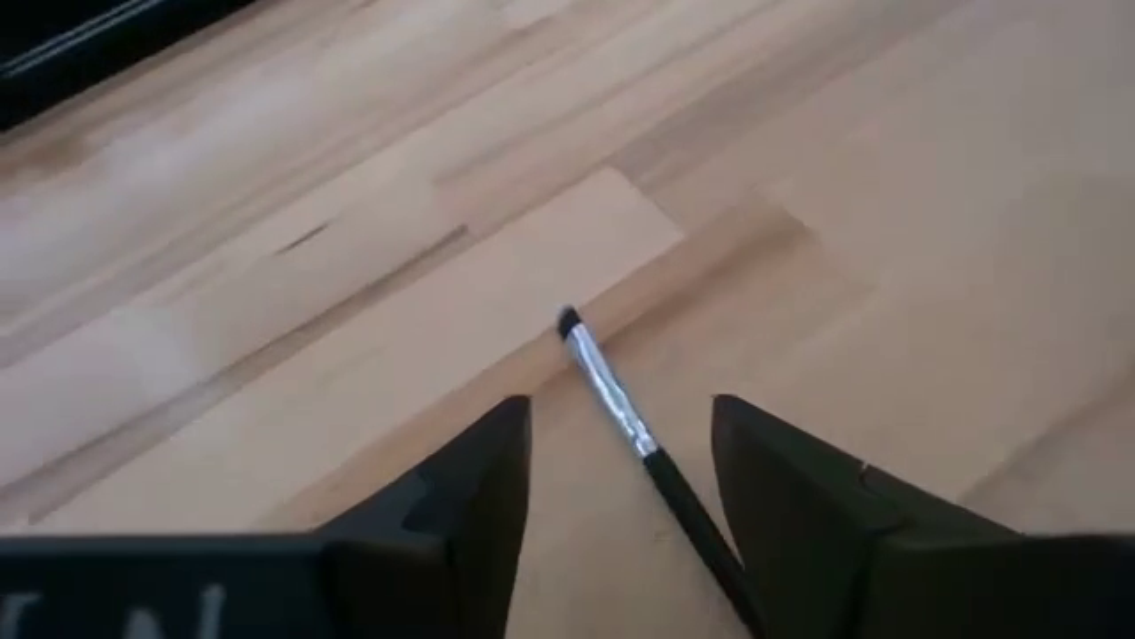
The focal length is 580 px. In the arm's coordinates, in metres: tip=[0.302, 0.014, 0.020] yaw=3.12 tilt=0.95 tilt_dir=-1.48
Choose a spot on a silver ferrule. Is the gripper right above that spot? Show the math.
Silver ferrule: pixel (605, 384)
Where the gripper would land: (635, 477)
Error right in the image ≈ -0.006 m
Error up in the image ≈ 0.025 m
Image right, in the arm's axes = (cos(yaw), sin(yaw)) = (cos(3.12), sin(3.12)) = (-1.000, 0.022)
Image up, in the arm's axes = (-sin(yaw), cos(yaw)) = (-0.022, -1.000)
Move = error right · image right + error up · image up = -0.006 · (-1.000, 0.022) + 0.025 · (-0.022, -1.000) = (0.005, -0.025) m
Target = tip + move = (0.302, 0.014) + (0.005, -0.025) = (0.307, -0.011) m
Distance to move = √(0.005² + (-0.025)²) = 0.025 m
Lined up (within 0.02 m)? 0.025 ≥ 0.02, so no
